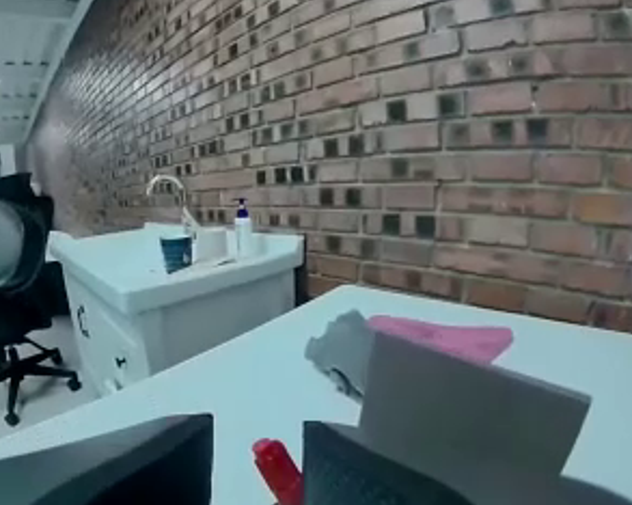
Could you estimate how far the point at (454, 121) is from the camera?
61.0 centimeters
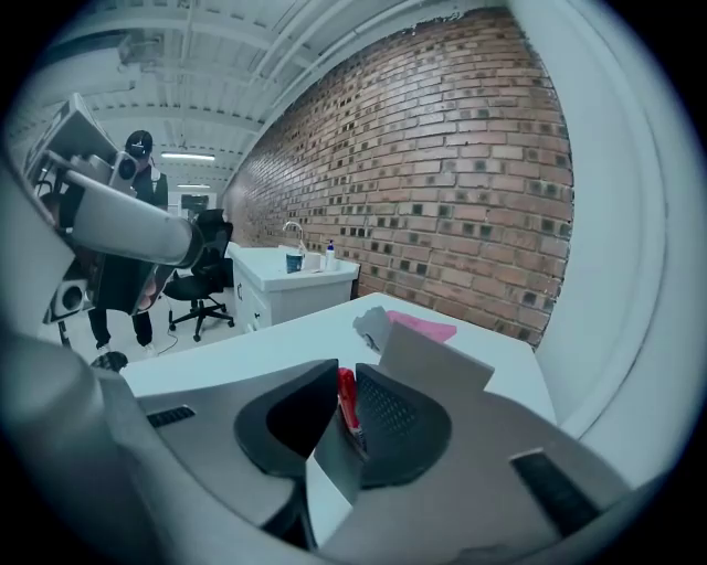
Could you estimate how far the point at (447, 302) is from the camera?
60.0 centimeters
